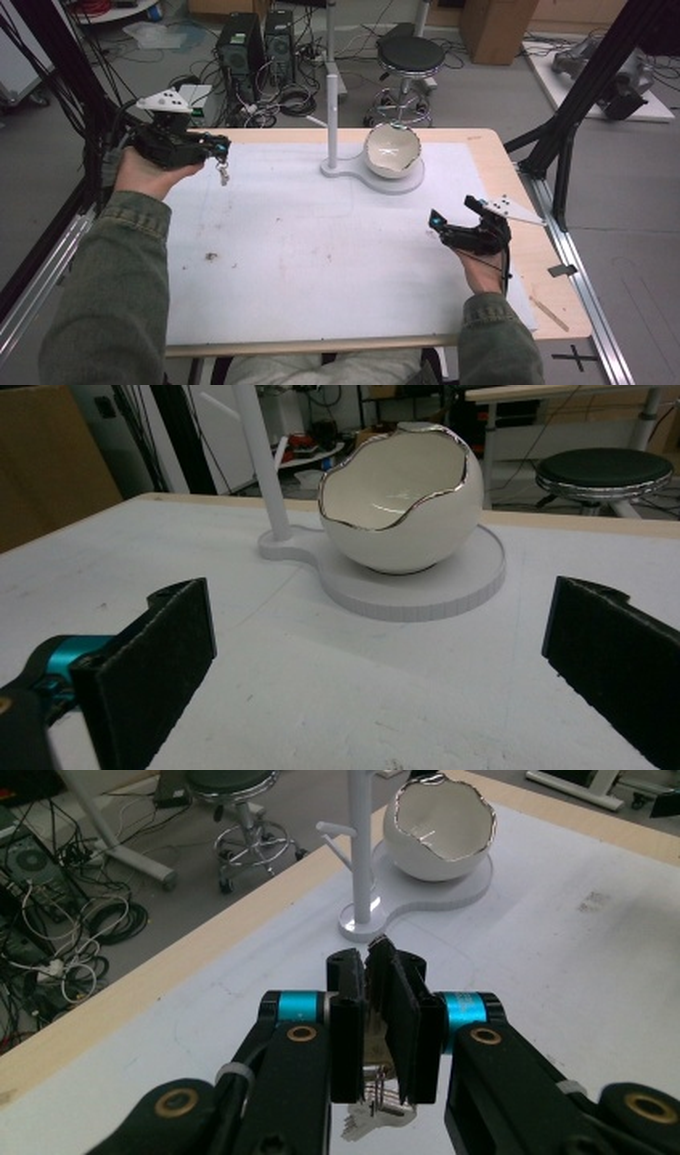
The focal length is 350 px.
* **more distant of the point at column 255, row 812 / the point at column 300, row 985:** The point at column 255, row 812.
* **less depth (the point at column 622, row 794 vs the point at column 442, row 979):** The point at column 442, row 979.
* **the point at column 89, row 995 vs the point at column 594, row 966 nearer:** The point at column 594, row 966.
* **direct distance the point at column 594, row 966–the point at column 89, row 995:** 54 inches.
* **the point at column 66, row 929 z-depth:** 53 inches.
